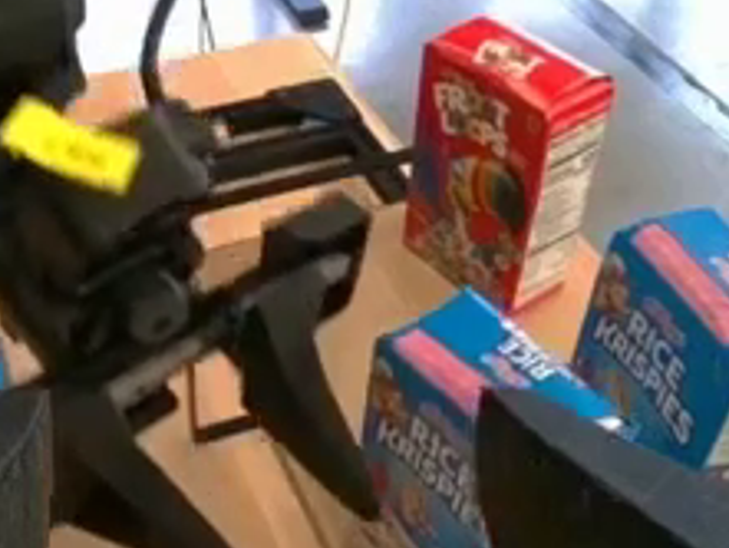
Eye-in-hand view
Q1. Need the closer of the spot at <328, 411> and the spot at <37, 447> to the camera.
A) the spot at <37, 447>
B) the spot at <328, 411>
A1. A

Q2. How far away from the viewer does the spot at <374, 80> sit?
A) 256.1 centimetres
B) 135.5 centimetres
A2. A

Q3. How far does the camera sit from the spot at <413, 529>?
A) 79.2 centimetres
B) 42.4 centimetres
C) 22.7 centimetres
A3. B

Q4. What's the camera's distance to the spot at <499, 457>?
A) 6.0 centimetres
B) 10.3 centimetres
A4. B

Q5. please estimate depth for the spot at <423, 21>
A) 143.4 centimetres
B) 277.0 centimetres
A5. B

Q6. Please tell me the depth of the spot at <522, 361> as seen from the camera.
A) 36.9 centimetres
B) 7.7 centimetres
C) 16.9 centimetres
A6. A

